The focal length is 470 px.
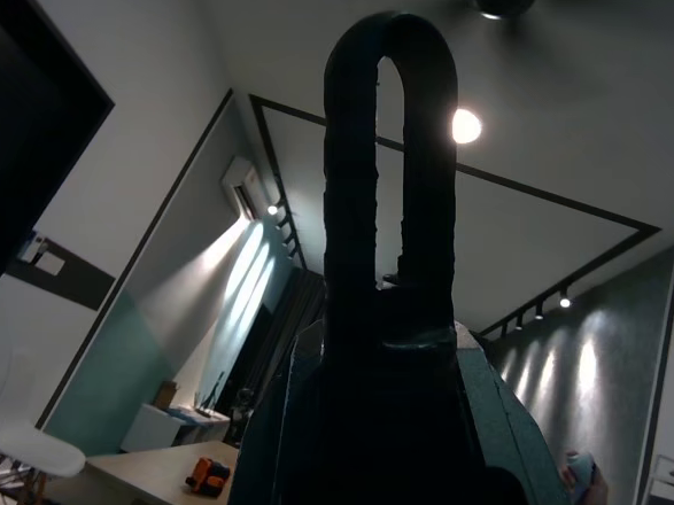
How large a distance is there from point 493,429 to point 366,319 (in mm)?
25

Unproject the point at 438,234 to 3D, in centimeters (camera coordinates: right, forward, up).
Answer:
(1.6, 7.6, 0.3)

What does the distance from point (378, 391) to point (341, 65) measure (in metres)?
0.051

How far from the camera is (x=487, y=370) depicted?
0.079 meters

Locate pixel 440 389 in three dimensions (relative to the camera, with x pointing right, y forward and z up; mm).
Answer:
(16, 73, -22)

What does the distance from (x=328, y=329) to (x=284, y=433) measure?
1.7 cm

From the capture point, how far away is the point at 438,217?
0.076 metres

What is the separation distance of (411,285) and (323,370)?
0.020 metres

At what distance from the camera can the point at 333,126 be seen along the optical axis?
72mm

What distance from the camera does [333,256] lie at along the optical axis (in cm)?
7.2

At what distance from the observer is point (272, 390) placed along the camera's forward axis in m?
0.079

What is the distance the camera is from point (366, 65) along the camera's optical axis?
0.232 feet

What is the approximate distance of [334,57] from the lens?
72mm

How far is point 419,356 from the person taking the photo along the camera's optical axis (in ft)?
0.243

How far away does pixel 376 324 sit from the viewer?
7.4cm

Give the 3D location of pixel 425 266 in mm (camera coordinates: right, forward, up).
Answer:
(15, 76, -2)
